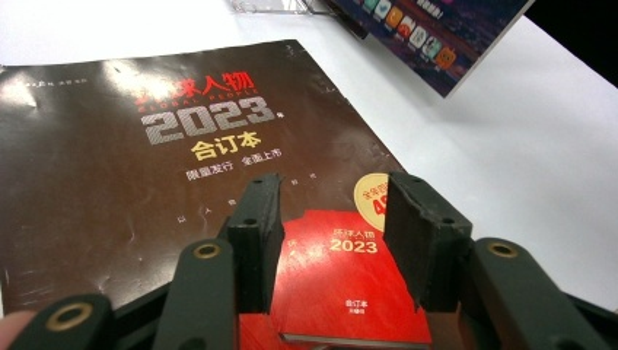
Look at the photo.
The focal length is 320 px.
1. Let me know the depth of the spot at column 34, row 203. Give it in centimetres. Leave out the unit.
13.9
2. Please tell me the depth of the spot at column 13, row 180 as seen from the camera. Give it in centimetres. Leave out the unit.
14.3
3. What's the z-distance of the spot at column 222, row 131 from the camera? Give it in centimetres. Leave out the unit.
19.2
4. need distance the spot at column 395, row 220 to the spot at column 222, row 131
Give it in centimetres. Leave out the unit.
13.3
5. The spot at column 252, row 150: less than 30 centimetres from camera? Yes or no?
Yes.
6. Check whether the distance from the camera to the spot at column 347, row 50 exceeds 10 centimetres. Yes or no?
Yes.
